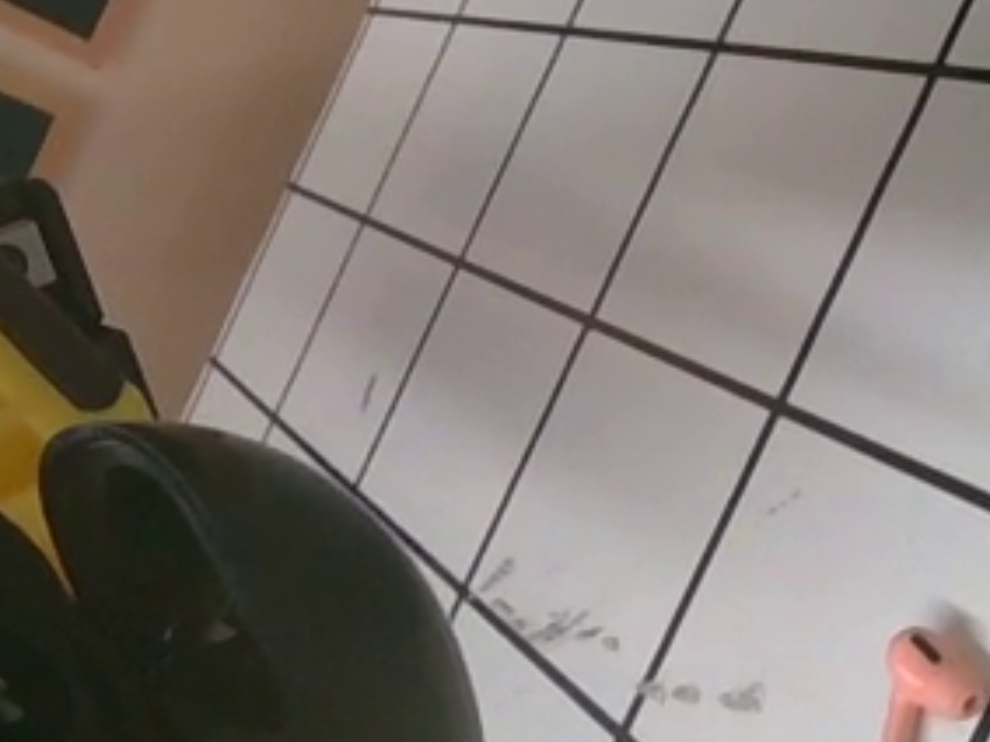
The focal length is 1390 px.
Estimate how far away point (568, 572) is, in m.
0.424
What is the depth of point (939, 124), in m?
0.365
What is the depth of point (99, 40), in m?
0.730
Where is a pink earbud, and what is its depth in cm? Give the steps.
Location: (935, 680)
Edges: (891, 699), (981, 708)
Apparent size = √((981 - 891)² + (708 - 699)²) = 90 px
True size ≈ 1.9 cm
Distance from the camera = focal length · true size / apparent size = 1390 · 1.9 / 90 = 29.3 cm
